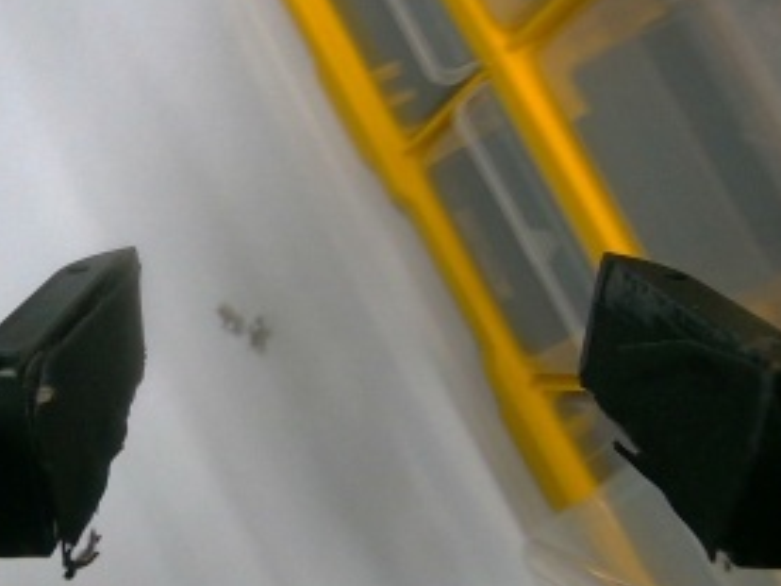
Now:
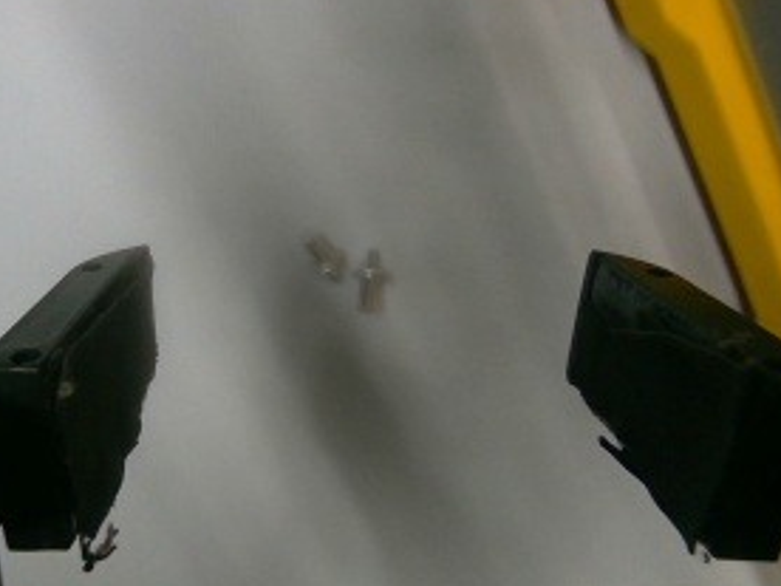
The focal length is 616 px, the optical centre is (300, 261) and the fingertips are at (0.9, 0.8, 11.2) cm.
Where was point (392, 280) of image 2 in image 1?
[272, 334]
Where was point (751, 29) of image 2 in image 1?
[440, 196]
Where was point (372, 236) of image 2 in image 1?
[258, 306]
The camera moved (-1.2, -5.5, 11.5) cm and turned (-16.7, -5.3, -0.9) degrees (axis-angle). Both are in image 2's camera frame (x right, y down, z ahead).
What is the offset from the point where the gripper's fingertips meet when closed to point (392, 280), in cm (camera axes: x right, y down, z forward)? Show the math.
Same point in image 1: (272, 334)
Lens distortion: small
With the camera's turn undone = (272, 334) rotated by (16.7, 5.3, 0.9) degrees = (330, 153)
Parallax in y = 153 − 280 = -127 px
Pixels from centre = 153 − 261 = -108 px
Depth = (focal length × move down − pixels from centre × move ahead) / parallax = (616 × (-5.5) − (-108) × 11.5) / (-127) = (-3388 − (-1242)) / (-127) = -2146 / (-127) = 16.9 cm
Right of the camera = (x − centre x) × depth / focal length = (392 − 300) × 16.9 / 616 = 2.5 cm
Down from the camera = (y − centre y) × depth / focal length = (280 − 261) × 16.9 / 616 = 0.5 cm
Offset = (right, down, depth) − fingertips = (2.5, 0.5, 16.9) − (0.9, 0.8, 11.2) = (1.6, -0.3, 5.7) cm
Between the fingers? no
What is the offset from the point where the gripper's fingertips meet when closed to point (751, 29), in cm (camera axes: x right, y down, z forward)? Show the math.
Same point in image 1: (440, 196)
Lens distortion: small
With the camera's turn undone = (440, 196) rotated by (16.7, 5.3, 0.9) degrees = (518, 1)
Parallax in x = 518 − 751 = -233 px
Pixels from centre = 518 − 300 = 218 px
Depth = (focal length × move right − pixels from centre × move ahead) / parallax = (616 × (-1.2) − 218 × 11.5) / (-233) = (-739.2 − 2507) / (-233) = -3246.2 / (-233) = 13.9 cm
Right of the camera = (x − centre x) × depth / focal length = (751 − 300) × 13.9 / 616 = 10.2 cm
Down from the camera = (y − centre y) × depth / focal length = (29 − 261) × 13.9 / 616 = -5.2 cm
Offset = (right, down, depth) − fingertips = (10.2, -5.2, 13.9) − (0.9, 0.8, 11.2) = (9.3, -6.0, 2.7) cm
Between the fingers? no
